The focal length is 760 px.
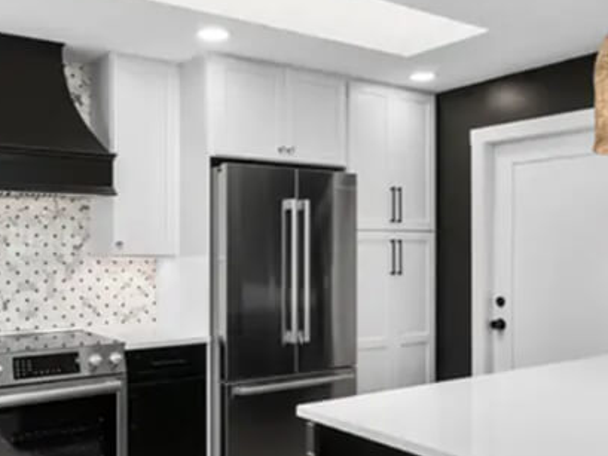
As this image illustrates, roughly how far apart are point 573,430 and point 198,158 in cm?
240

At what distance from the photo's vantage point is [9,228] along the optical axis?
368 cm

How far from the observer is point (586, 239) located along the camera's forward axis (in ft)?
13.3

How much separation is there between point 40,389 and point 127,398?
1.43 ft

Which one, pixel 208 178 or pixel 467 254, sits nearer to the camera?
pixel 208 178

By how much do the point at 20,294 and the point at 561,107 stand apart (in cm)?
292

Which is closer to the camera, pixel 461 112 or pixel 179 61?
pixel 179 61

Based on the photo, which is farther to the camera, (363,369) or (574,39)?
(363,369)

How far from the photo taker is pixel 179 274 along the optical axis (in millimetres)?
3971

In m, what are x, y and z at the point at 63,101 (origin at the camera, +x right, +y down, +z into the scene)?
(-1.12, -0.58, 3.49)

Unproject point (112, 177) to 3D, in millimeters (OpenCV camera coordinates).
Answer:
(-917, -237, 3575)

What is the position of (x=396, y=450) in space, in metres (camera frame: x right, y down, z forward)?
(0.23, 0.57, 1.95)

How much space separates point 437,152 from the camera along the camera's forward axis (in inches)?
189

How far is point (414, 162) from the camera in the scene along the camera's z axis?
15.3 ft

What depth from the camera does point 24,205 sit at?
3729 mm

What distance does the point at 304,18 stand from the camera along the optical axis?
370 centimetres

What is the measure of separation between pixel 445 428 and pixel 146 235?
2.27m

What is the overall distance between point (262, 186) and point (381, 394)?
1736mm

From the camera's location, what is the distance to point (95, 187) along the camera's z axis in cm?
348

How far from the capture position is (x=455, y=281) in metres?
4.63

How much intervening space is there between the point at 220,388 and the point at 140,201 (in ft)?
3.33
